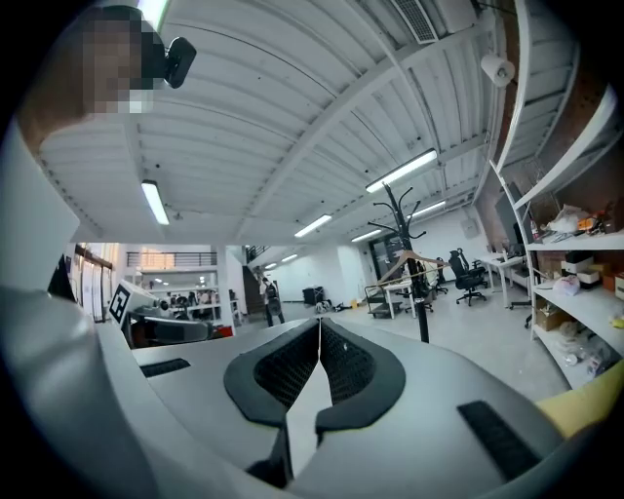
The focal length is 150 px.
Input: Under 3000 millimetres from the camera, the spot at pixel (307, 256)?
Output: No.
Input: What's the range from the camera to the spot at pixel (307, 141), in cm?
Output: 145 centimetres.
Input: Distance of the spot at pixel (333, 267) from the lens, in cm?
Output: 498 centimetres.
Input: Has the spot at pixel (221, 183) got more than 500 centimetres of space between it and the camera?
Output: No.
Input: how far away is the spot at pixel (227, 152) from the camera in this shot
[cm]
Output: 152 centimetres.
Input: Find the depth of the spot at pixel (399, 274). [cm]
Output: 350 centimetres.
